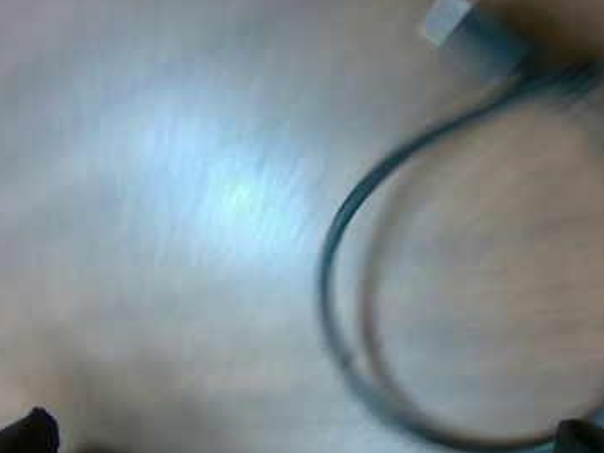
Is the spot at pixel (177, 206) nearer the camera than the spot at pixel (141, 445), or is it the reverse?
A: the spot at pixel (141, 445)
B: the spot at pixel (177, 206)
B
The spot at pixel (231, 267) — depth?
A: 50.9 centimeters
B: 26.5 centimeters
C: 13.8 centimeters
B
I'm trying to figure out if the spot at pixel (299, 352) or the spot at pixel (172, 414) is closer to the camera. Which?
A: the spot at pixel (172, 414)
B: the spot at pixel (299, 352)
B
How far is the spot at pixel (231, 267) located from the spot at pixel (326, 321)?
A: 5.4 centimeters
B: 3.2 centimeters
A
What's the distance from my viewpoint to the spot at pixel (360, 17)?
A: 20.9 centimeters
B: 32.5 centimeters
A
